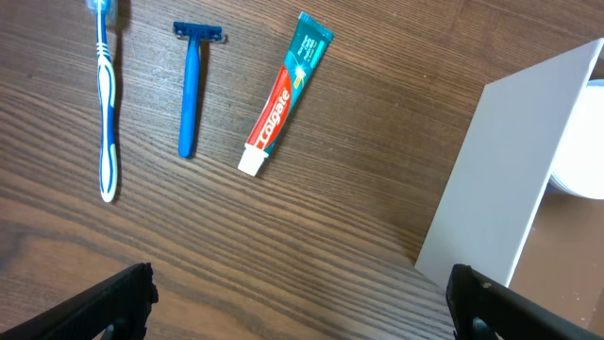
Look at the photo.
Q: What is the distance between the camera and pixel column 478, row 169 (millimetres)?
A: 239 mm.
Q: distance camera pixel column 282, row 262
In millimetres, please.
A: 272 mm.
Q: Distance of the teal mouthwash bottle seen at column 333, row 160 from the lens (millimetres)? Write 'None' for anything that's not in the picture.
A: None
Q: distance from camera to the blue razor (millimetres)? Write 'None' for anything that's not in the picture.
A: 252 mm.
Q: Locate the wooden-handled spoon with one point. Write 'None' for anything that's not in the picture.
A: None
Q: Figure out whether the container seen at column 500, row 198 or pixel column 66, row 108 is nearer the camera. Write 'None' for anything that's not in the picture.
A: The container seen at column 500, row 198.
Q: distance camera the toothpaste tube
In millimetres, please. Write 'None' for anything that's not in the picture.
A: 252 mm.
